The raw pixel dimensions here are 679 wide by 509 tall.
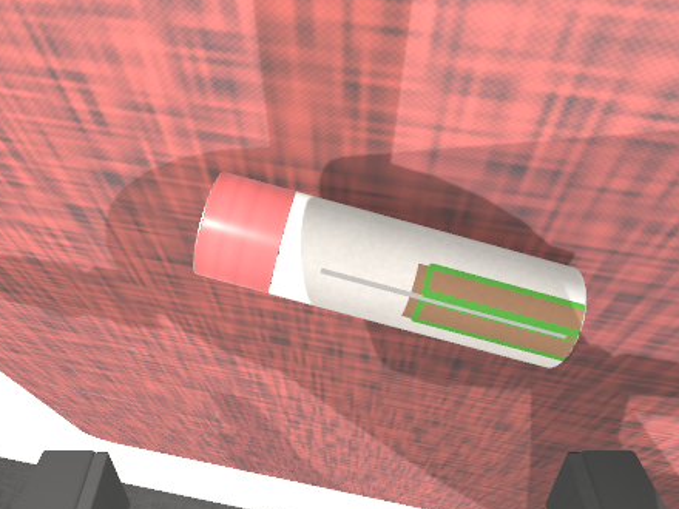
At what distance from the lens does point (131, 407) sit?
0.216 metres

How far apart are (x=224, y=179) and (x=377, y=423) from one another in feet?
0.370

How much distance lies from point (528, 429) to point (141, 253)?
10.1cm

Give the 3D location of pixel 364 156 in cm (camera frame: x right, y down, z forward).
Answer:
(0.3, -1.2, 7.6)

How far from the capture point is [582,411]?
0.134 metres

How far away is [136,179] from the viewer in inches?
3.54

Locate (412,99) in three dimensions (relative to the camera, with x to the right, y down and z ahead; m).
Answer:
(0.008, -0.017, 0.066)

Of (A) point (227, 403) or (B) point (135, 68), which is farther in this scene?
(A) point (227, 403)

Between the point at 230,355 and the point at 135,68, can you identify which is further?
the point at 230,355

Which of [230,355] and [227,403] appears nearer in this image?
[230,355]

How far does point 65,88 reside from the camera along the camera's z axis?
0.247 feet

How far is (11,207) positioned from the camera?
4.13 inches

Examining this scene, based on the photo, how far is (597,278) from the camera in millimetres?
89

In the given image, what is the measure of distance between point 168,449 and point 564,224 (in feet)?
0.770

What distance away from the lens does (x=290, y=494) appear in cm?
31.0

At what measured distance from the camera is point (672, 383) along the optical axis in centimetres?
11.4

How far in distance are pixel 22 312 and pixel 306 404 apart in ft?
0.253
